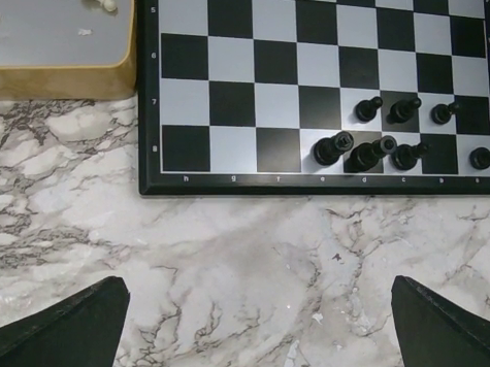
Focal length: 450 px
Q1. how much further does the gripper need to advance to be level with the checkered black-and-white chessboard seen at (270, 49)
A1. 8.6 in

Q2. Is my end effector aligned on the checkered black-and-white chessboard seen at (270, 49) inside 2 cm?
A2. no

